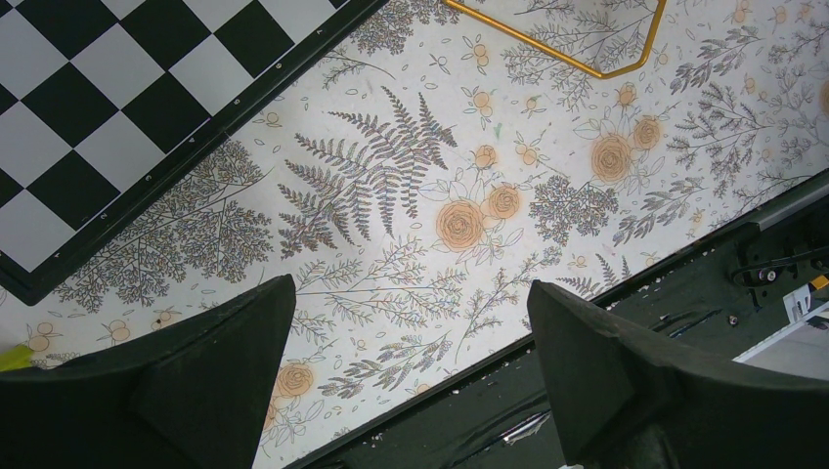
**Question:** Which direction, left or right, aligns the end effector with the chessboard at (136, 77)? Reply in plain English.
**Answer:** To center on the chessboard at (136, 77), the arm must translate left.

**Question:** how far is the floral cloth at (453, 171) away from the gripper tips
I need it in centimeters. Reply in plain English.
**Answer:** The gap from the gripper tips to the floral cloth at (453, 171) is around 19.5 centimeters.

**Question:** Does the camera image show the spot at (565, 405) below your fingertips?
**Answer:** Yes.

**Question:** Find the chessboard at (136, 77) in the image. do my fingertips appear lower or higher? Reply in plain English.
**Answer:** The fingertips are lower in the image.

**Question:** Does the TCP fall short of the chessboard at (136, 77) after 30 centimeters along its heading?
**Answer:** No.

